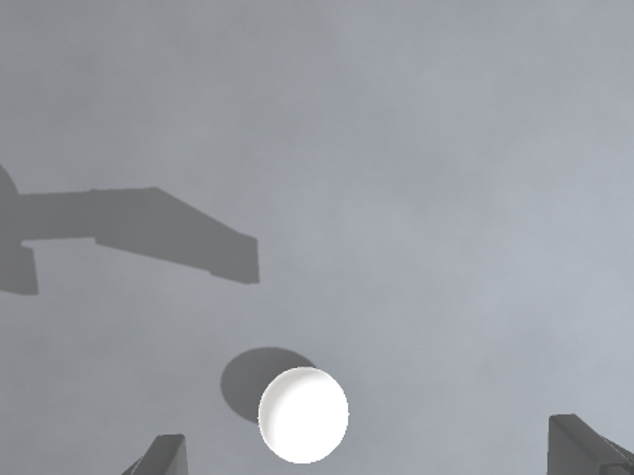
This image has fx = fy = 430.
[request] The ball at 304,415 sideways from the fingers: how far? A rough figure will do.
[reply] Around 19 millimeters left.
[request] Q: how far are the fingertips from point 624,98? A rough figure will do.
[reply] The gap is 218 millimeters.
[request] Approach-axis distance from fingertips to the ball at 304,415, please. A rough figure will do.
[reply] Approx. 80 millimeters.
